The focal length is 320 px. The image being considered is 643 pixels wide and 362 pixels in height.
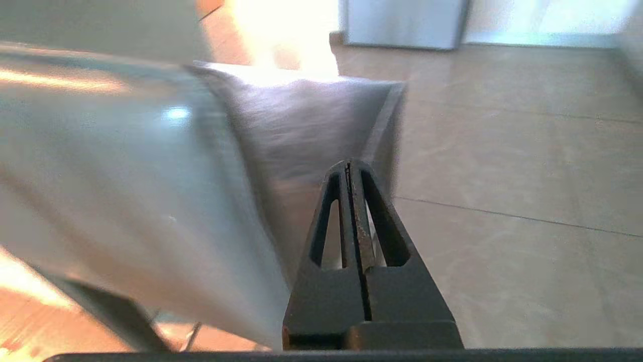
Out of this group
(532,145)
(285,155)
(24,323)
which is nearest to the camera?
(285,155)

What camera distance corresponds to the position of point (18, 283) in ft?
3.124

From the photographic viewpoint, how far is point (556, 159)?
3.778ft

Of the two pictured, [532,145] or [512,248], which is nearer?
[512,248]

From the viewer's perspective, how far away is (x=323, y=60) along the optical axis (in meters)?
1.871

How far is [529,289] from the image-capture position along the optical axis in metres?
0.823

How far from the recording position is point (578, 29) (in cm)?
159.7

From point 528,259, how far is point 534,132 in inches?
24.28

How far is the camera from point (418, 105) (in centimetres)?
146.5

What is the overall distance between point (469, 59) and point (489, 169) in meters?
0.889

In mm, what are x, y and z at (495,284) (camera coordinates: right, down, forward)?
(451, 269, 842)

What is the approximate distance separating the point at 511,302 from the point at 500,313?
0.045m

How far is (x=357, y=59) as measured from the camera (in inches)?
72.84

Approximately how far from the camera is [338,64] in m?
1.818

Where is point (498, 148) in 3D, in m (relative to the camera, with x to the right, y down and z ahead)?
(0.663, -0.128, 1.219)

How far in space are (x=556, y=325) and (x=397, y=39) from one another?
154.0cm

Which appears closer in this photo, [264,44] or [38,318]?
[38,318]
